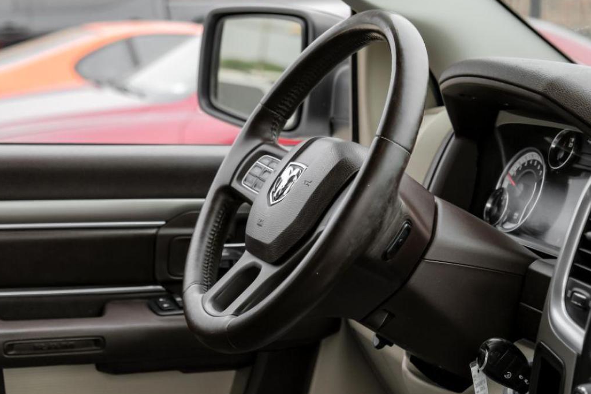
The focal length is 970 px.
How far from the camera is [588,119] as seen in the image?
4.35ft

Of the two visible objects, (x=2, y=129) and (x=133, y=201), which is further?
(x=2, y=129)

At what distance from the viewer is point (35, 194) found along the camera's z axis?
1984 mm

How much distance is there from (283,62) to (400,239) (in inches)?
39.1

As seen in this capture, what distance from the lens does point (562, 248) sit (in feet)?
4.21

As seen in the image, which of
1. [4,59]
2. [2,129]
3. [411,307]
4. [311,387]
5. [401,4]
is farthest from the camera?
[4,59]

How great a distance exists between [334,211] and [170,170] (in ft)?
2.92

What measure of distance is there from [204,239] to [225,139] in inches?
45.1

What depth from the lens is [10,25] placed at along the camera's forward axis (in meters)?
6.78

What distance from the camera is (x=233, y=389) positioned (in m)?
2.07

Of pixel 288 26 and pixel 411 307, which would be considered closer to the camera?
pixel 411 307

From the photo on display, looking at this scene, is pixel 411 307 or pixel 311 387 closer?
pixel 411 307

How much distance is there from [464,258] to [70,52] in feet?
14.0

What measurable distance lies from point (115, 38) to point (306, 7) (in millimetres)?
3201

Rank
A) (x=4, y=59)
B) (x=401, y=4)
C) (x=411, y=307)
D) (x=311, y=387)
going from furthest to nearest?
(x=4, y=59), (x=311, y=387), (x=401, y=4), (x=411, y=307)

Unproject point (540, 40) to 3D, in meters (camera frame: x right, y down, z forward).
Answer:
(0.44, -0.29, 1.76)

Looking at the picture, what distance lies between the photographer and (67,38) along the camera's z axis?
5520mm

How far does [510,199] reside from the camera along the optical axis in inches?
64.4

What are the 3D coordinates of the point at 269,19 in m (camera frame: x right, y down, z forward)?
(-0.06, -0.39, 2.12)

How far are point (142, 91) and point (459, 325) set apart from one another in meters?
2.56

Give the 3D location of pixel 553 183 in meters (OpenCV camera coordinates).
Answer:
(0.41, -0.02, 1.54)

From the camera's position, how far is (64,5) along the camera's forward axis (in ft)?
22.0

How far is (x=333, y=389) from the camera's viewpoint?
6.82 feet
